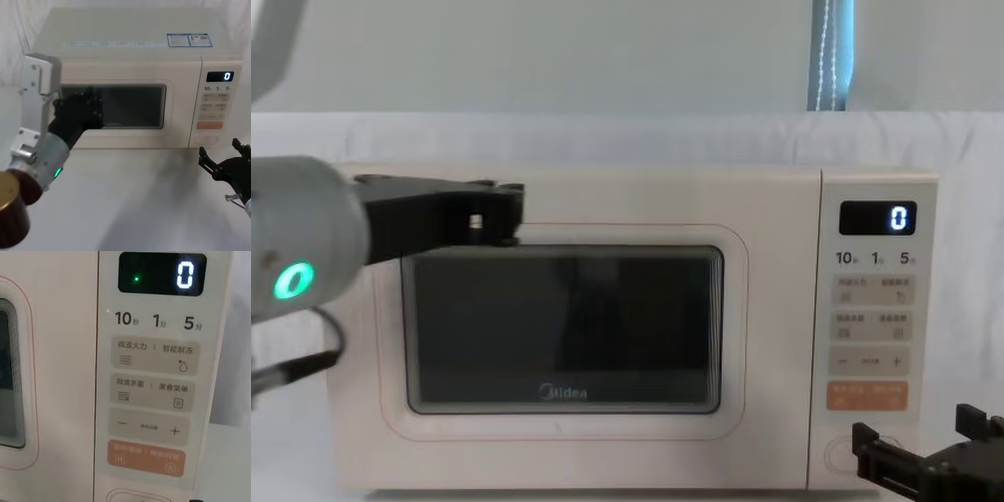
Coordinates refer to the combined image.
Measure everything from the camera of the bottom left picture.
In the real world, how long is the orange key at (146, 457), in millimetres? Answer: Roughly 58 millimetres at its longest.
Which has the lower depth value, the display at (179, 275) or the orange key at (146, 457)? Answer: The nearer one is the display.
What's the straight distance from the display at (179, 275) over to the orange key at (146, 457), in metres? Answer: Best guess: 0.129 metres.
